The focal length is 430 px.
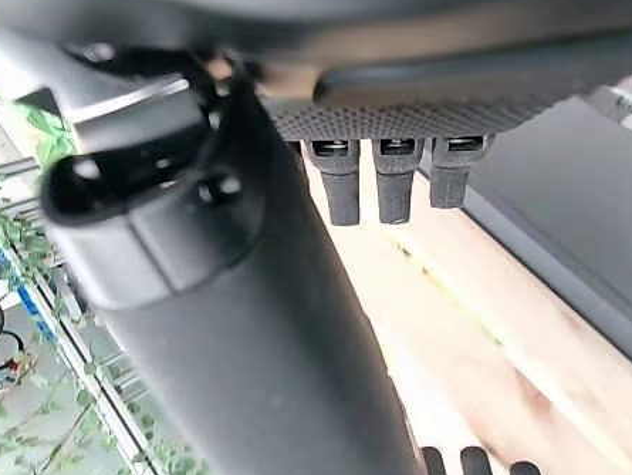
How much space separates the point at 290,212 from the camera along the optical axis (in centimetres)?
6.0

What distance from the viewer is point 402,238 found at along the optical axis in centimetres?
32.1

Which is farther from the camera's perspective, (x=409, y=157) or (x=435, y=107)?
(x=409, y=157)

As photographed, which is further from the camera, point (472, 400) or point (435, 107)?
point (472, 400)

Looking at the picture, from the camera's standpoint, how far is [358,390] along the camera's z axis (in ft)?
0.236

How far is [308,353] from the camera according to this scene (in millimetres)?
63

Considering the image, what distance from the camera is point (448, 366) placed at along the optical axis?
268 millimetres

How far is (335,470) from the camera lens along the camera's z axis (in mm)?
73

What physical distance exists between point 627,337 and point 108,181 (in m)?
0.353

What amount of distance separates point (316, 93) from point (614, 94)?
60.6 cm

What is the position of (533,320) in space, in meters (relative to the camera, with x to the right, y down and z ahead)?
(0.152, 0.058, 0.286)

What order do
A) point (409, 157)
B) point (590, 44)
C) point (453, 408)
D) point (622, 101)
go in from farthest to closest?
1. point (622, 101)
2. point (453, 408)
3. point (409, 157)
4. point (590, 44)

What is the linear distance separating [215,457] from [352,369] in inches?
1.05

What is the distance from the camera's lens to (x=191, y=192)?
51 mm

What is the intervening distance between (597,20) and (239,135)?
0.043m

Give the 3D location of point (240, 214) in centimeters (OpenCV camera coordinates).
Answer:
(-0.9, -0.3, 5.4)

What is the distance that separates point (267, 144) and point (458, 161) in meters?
0.084

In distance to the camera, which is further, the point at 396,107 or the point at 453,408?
the point at 453,408

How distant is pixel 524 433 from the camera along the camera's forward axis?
0.810ft

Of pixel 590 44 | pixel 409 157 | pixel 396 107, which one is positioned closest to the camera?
pixel 590 44

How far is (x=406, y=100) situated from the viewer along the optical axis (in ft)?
0.214

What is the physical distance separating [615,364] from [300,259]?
0.307 metres

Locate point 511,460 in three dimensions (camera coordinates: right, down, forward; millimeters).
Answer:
(115, 131, 236)
